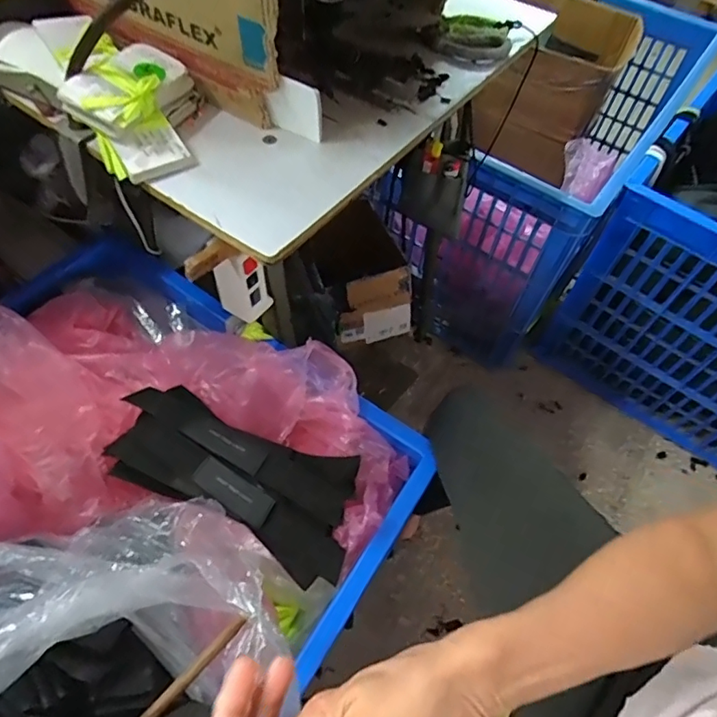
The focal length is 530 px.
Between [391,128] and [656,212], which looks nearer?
[391,128]

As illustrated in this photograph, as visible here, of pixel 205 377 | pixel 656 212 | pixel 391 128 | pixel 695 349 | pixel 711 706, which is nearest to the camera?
pixel 711 706

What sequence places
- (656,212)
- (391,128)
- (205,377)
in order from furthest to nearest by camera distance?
(656,212) → (205,377) → (391,128)

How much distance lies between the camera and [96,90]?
0.47m

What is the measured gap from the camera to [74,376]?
25.57 inches

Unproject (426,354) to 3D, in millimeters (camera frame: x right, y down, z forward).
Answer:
(162, -11, 1257)

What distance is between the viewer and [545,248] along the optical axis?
937 mm

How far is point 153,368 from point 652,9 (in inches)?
52.72

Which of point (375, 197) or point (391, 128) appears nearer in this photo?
point (391, 128)

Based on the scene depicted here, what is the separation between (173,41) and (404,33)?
0.951ft

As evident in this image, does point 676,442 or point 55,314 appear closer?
point 55,314

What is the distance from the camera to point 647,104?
4.674ft

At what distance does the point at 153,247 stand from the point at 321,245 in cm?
26.0

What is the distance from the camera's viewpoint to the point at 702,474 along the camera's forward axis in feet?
3.68

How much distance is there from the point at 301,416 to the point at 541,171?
41.02 inches

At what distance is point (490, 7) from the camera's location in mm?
785

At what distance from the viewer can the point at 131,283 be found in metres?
0.81

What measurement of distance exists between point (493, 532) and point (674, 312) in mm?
567

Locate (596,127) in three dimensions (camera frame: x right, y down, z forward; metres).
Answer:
(0.673, -0.651, 1.483)

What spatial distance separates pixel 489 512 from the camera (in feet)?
2.36

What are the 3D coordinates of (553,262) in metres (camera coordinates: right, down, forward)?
(0.357, -0.176, 0.960)

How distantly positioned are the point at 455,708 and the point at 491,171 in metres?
0.80

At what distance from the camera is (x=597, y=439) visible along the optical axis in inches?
45.01
